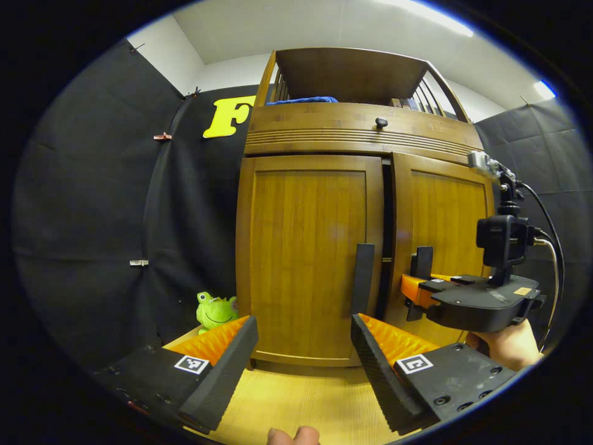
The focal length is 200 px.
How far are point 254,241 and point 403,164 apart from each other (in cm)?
33.4

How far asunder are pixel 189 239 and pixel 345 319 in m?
0.801

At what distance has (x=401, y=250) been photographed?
311 millimetres

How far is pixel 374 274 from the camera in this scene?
1.097 ft

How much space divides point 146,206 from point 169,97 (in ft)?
2.453

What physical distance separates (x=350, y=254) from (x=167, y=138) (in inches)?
42.76

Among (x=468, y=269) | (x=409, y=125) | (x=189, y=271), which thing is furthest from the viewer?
(x=189, y=271)

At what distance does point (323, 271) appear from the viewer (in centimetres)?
35.8

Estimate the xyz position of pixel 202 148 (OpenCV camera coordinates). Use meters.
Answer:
(-0.476, -0.428, 0.857)

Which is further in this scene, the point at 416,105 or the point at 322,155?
the point at 416,105

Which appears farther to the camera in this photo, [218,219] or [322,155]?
[218,219]

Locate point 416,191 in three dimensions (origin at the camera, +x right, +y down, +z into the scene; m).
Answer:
(0.228, -0.067, 0.322)

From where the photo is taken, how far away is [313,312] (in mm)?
359

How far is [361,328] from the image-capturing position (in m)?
0.117

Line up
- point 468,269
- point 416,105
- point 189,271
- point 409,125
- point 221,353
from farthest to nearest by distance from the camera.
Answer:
1. point 189,271
2. point 416,105
3. point 409,125
4. point 468,269
5. point 221,353

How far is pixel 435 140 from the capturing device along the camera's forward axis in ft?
1.074

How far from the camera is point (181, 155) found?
842 mm

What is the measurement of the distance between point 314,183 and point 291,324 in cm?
32.9

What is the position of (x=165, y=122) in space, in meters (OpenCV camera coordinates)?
(-0.741, -0.635, 0.791)

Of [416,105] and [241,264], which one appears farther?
[416,105]

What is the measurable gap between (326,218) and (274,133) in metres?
0.234

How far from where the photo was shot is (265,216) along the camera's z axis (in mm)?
375

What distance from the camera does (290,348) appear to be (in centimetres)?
36.7
